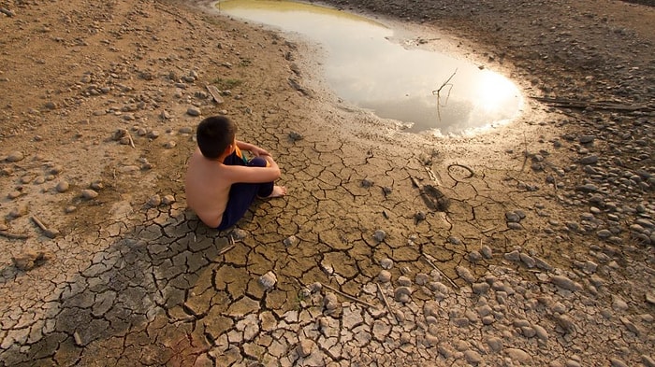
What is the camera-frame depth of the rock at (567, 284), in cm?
277.7
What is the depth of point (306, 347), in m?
2.328
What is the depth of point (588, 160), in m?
4.090
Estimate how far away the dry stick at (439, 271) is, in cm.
288.7
